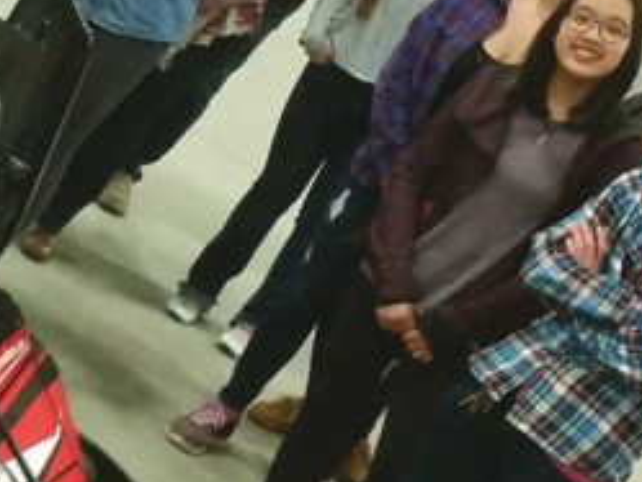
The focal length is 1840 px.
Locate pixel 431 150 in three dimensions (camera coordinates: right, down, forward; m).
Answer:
(0.22, -0.19, 4.03)

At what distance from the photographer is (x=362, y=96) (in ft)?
16.1

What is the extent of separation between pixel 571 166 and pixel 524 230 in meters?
0.16

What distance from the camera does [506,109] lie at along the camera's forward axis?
3971mm

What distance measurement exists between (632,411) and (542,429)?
0.52 feet

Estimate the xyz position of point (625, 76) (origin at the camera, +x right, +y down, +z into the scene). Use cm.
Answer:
(60, -34, 394)

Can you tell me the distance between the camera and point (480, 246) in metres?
3.87

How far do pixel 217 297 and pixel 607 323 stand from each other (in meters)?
2.01

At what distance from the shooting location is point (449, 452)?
11.9 feet

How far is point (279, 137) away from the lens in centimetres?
498

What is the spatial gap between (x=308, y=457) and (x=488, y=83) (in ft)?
2.87

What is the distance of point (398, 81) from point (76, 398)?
1.10 metres

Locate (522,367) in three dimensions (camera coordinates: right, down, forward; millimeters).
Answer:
(355, 231, 3552)

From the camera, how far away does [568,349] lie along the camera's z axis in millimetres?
3559

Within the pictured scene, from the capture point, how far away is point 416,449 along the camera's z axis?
373 centimetres

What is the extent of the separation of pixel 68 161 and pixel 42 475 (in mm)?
1617

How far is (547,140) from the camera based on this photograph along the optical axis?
3.91 meters

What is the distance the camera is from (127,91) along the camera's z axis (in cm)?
448
